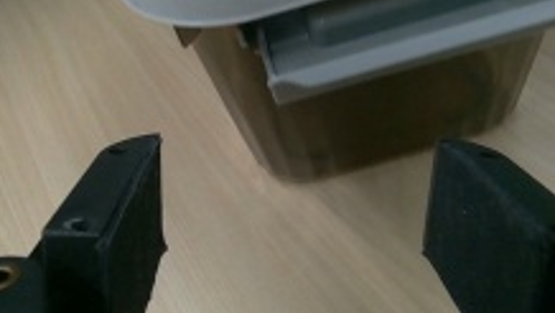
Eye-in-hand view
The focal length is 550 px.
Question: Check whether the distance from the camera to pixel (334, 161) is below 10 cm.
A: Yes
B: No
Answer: B

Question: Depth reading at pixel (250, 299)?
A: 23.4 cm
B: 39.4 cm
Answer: A

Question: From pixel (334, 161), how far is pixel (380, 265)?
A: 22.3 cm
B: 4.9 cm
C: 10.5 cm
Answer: B

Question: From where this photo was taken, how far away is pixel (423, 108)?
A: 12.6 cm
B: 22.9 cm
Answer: B

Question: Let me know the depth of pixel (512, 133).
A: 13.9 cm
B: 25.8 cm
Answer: B

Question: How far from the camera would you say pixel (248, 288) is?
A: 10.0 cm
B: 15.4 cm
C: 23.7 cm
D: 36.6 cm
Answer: C

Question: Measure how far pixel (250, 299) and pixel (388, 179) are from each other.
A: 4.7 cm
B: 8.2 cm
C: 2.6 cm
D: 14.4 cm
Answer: B

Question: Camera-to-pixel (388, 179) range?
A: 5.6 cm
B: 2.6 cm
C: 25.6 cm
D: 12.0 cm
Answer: C

